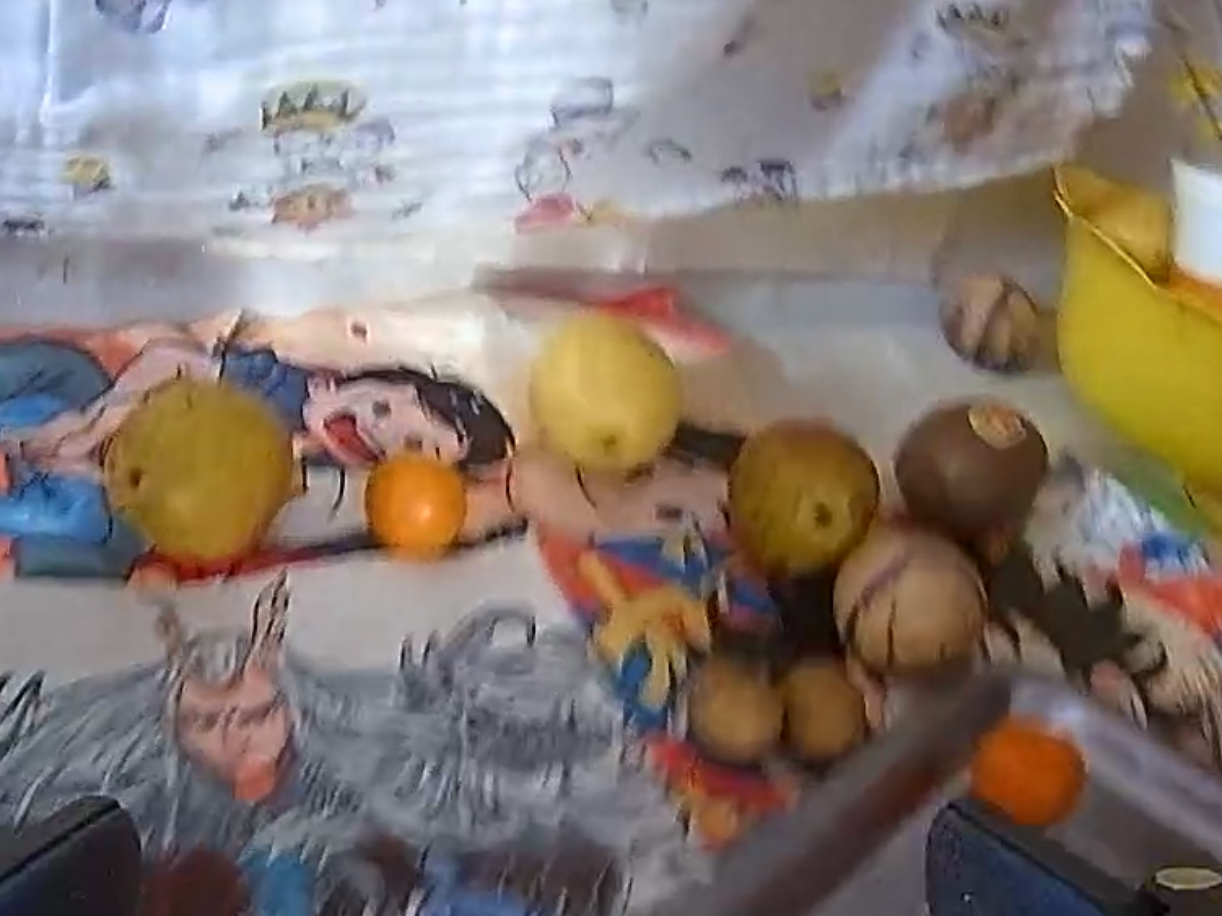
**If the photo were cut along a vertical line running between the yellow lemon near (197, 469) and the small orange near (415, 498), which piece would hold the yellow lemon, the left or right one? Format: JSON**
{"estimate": "left"}

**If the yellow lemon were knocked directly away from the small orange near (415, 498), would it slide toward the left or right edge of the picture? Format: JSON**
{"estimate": "left"}

